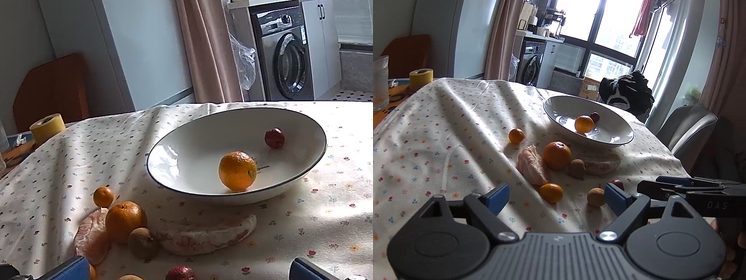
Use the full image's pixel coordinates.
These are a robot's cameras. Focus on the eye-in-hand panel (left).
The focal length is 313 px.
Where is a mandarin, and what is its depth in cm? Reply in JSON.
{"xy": [237, 171], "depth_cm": 30.6}
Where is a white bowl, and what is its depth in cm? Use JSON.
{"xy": [179, 155], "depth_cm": 39.2}
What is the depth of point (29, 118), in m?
1.251
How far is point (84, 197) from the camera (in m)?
0.397
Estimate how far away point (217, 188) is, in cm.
33.5
